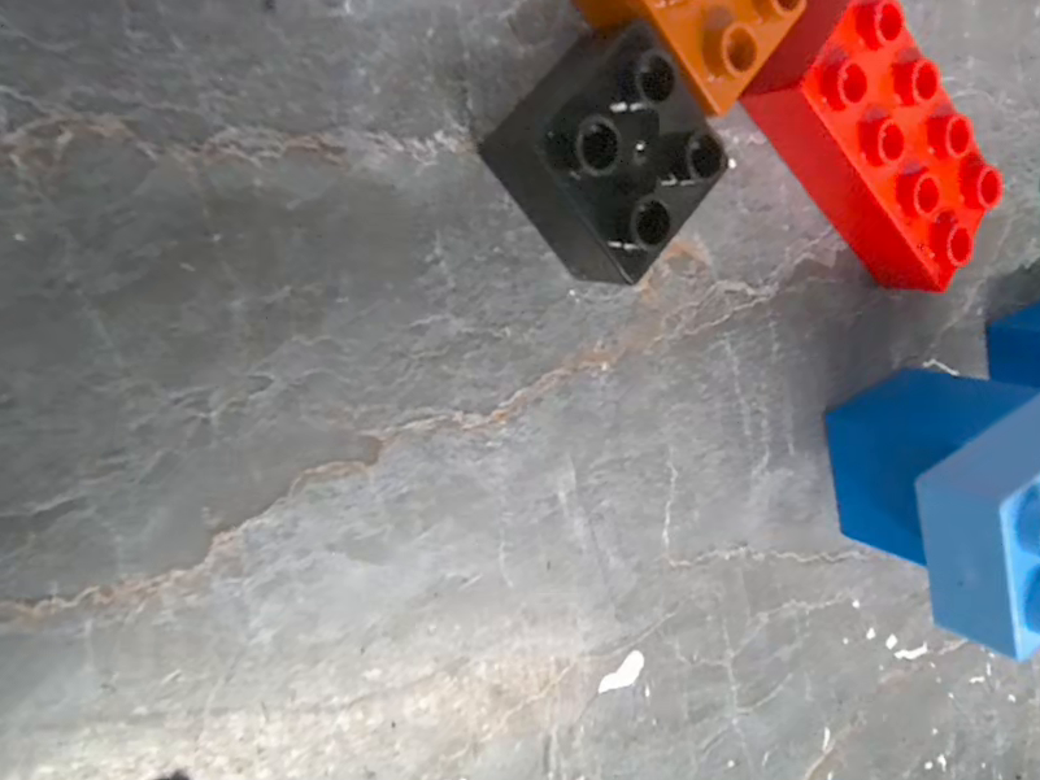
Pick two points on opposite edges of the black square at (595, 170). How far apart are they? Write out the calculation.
Physical span ≈ 3.6 cm
Edges: (532, 220), (693, 95)
Span in the image = √((693 − 532)² + (220 − 95)²) = 204 px
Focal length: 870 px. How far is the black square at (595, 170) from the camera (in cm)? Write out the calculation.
Distance = focal length × physical span ÷ span in the image = 870 × 3.6 ÷ 204 = 15.4 cm
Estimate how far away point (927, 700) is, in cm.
24.6
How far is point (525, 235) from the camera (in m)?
0.163
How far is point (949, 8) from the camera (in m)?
0.226
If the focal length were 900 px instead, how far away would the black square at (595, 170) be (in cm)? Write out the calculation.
Distance = focal length × physical span ÷ span in the image = 900 × 3.6 ÷ 204 = 15.9 cm
